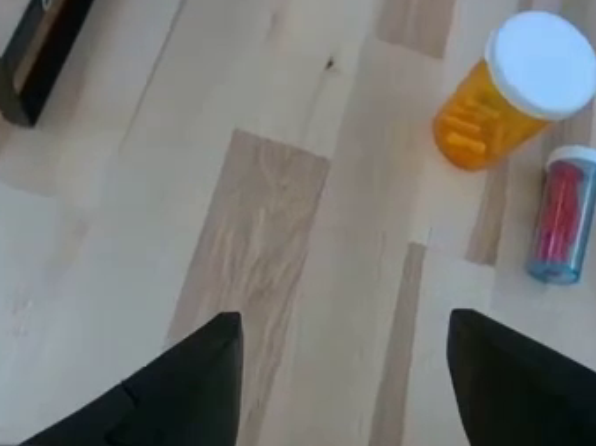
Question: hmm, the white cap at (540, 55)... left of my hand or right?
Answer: right

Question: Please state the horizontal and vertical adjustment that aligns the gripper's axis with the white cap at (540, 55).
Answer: right by 3.4 inches, up by 1.8 inches

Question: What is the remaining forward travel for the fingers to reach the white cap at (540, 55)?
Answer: 5.4 inches

